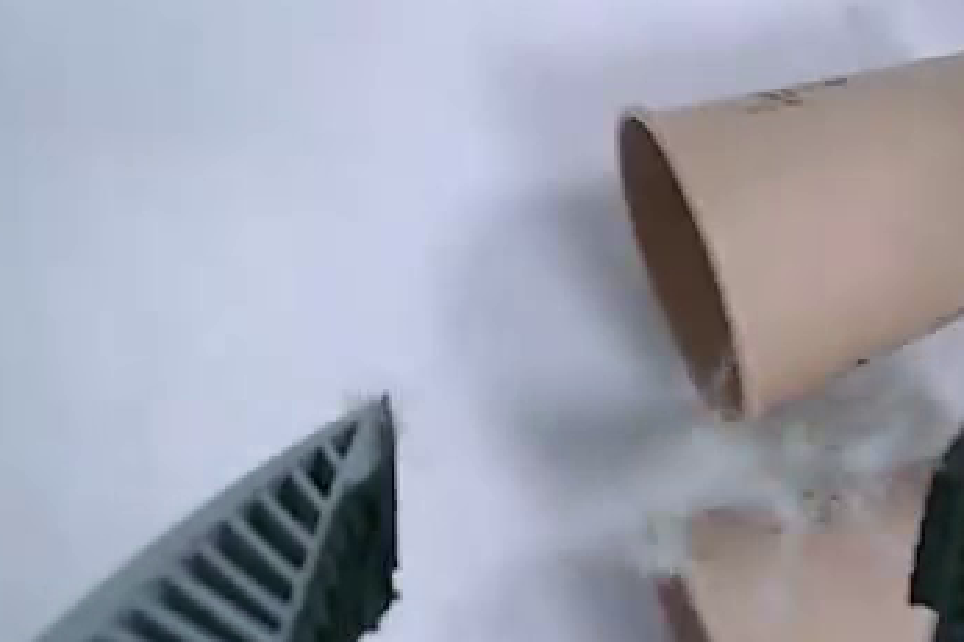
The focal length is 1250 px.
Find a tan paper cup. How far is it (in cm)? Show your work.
Position in the image: (818, 223)
Endpoints: (828, 83), (913, 338)
Span in the image = √((913 − 828)² + (338 − 83)²) = 269 px
True span ≈ 5.7 cm
Depth = focal length × true span / span in the image = 1250 × 5.7 / 269 = 26.5 cm
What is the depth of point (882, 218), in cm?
25.5
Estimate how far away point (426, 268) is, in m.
0.33
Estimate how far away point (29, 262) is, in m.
0.34
